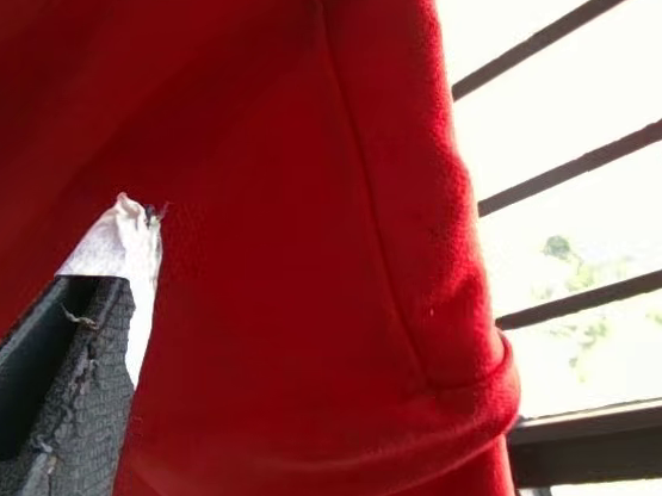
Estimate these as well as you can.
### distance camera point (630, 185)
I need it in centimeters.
77.5

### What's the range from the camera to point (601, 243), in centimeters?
82.6

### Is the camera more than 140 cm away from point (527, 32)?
no

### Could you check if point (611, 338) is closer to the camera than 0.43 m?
no

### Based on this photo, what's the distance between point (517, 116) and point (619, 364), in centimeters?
30.8

